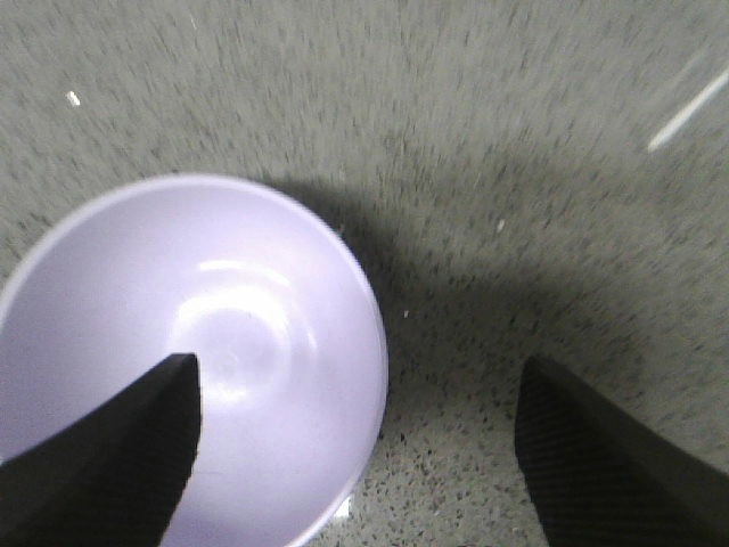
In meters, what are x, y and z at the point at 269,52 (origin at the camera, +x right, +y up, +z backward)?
(-0.045, 0.096, -0.269)

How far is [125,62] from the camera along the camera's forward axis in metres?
0.271

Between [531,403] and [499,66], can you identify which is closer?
[531,403]

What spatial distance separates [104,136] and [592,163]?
0.224 m

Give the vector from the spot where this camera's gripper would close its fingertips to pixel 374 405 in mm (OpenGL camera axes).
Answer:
(3, -19, -64)

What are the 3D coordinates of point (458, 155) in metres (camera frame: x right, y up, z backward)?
(0.043, 0.045, -0.258)

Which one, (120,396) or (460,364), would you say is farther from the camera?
(460,364)

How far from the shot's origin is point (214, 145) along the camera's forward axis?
0.849ft

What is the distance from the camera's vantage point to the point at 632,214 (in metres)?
0.252

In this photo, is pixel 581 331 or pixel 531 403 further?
pixel 581 331

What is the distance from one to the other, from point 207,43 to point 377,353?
0.581 ft

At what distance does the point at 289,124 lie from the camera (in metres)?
0.260

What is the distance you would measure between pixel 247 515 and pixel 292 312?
0.076 m

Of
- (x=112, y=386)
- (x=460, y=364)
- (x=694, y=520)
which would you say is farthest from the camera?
(x=460, y=364)

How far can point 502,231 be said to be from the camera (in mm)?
251

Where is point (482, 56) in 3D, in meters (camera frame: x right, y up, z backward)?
(0.056, 0.094, -0.268)

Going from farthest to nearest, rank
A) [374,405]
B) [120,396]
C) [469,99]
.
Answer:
[469,99], [374,405], [120,396]

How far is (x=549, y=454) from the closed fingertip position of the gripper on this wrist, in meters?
0.038

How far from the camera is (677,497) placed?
0.230 ft

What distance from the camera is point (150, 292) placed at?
229mm

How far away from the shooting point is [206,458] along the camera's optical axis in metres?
0.219

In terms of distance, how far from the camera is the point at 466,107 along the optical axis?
263mm

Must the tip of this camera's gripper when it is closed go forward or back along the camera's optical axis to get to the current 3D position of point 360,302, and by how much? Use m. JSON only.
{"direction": "forward", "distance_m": 0.075}

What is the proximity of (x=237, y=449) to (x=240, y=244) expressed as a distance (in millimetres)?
80

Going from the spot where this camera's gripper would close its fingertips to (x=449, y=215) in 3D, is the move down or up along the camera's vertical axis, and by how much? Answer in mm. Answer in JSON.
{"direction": "up", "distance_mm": 47}

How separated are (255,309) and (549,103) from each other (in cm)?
16.3

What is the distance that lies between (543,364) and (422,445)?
5.35 inches
